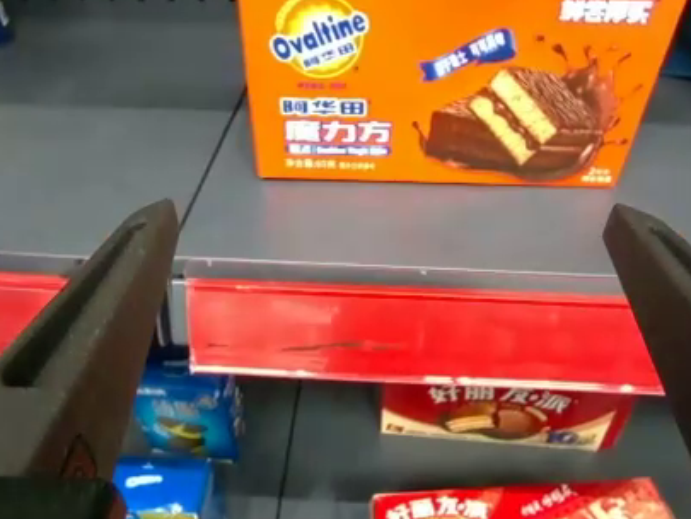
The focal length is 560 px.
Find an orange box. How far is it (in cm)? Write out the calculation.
Position in the image: (454, 57)
Edges: (245, 55), (660, 66)
Apparent size = sqrt((660 - 245)**2 + (66 - 55)**2) = 415 px
True size ~ 18.4 cm
Distance from the camera = focal length * true size / apparent size = 560 * 18.4 / 415 = 24.8 cm
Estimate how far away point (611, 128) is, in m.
0.263
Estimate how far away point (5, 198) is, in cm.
26.4
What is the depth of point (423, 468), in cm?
58.4
